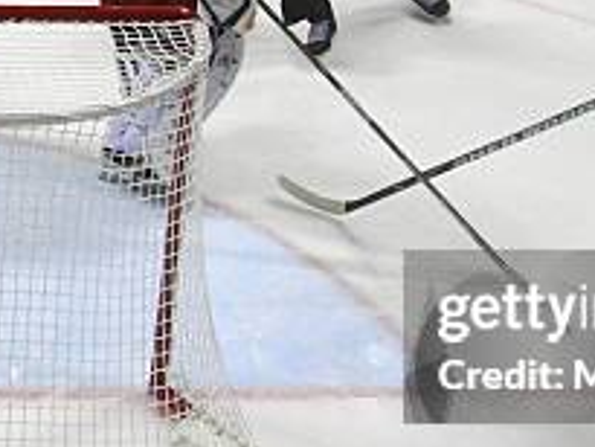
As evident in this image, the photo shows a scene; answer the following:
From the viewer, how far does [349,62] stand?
986 cm

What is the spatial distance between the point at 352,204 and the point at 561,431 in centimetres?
142

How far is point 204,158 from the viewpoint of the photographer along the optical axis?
8559 mm

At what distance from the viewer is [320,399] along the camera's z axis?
6866 mm

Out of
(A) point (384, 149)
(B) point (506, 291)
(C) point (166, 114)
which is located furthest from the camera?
(A) point (384, 149)

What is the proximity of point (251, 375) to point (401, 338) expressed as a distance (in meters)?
0.44

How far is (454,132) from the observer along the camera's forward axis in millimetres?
9129

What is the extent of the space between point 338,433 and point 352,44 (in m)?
3.51

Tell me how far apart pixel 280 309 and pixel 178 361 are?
39.7 inches

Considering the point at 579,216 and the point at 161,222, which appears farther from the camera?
the point at 579,216

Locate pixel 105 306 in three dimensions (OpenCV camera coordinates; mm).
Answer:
(-320, 138, 6683)

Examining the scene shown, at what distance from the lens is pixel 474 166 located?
8.68m

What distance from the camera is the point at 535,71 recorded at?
991cm

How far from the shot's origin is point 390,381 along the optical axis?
7.01 m

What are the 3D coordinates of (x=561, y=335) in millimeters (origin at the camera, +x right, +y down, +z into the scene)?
(481, 204, 7308)

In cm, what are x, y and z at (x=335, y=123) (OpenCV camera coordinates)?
(9, -23, 905)

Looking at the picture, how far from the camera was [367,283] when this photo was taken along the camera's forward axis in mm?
7696

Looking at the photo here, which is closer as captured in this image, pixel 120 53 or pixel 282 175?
pixel 120 53

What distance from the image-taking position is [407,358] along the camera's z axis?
7.16 m

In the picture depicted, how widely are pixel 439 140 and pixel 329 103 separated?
355 millimetres

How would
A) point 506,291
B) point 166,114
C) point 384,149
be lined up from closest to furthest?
1. point 166,114
2. point 506,291
3. point 384,149

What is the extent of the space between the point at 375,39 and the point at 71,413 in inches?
152

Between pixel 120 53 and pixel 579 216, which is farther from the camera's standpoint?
pixel 579 216
